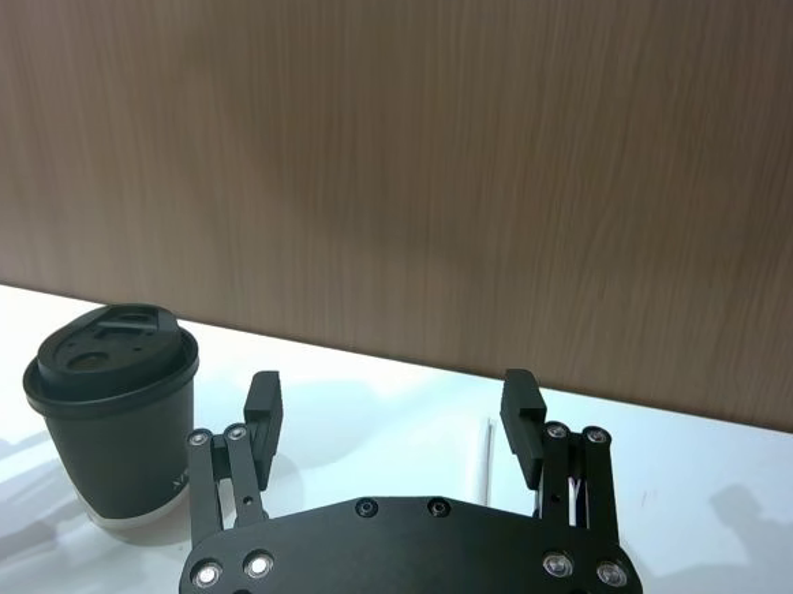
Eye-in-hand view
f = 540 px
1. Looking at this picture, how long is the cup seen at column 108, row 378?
Based on the photo, the length of the cup seen at column 108, row 378 is estimated at 11.9 cm.
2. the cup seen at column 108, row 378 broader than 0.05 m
Yes.
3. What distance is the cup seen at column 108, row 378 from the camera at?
The distance between the lens and the cup seen at column 108, row 378 is 25.6 cm.
